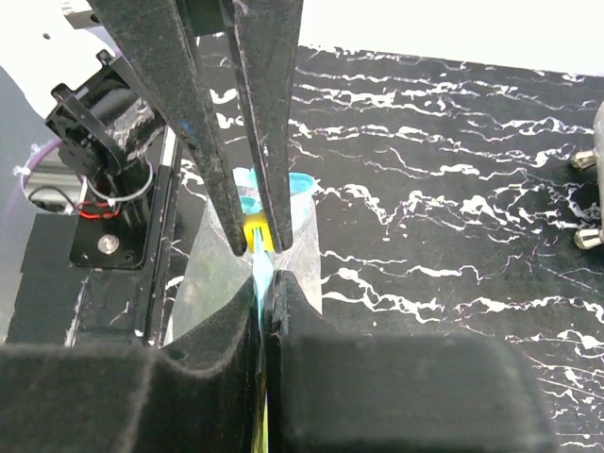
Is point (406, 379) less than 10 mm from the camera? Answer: no
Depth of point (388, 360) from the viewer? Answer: about 3.4 cm
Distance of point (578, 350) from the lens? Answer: about 43.5 cm
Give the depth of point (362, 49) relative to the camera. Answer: about 59.8 cm
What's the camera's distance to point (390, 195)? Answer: about 48.7 cm
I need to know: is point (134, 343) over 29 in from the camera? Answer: no
